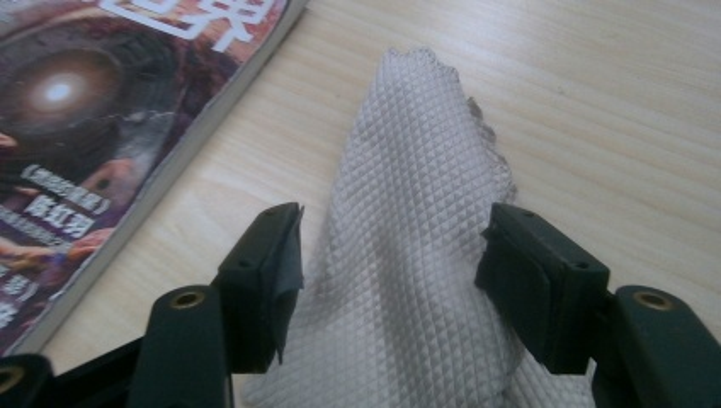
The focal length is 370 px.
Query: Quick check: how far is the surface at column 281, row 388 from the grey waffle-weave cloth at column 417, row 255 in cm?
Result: 4.9 centimetres.
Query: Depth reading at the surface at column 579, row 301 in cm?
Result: 6.8 centimetres.
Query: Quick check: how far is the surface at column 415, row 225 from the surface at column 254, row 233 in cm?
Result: 4.8 centimetres.
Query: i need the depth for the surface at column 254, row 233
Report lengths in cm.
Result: 8.1 centimetres.
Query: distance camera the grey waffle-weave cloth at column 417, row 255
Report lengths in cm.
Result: 10.2 centimetres.
